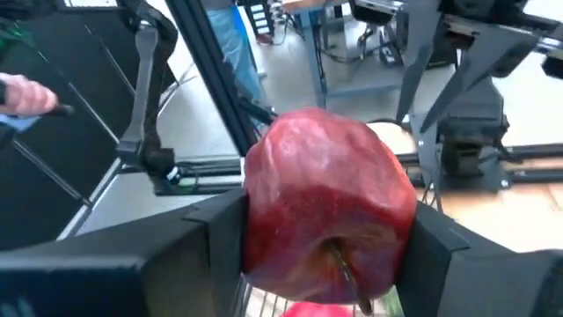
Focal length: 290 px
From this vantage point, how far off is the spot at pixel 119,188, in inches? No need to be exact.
87 inches
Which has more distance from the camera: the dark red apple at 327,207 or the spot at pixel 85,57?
The spot at pixel 85,57
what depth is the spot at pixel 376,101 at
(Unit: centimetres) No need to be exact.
190 centimetres
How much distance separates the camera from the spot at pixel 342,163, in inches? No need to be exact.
3 inches
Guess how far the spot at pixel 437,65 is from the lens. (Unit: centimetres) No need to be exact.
201 centimetres
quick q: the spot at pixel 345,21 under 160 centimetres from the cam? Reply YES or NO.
NO
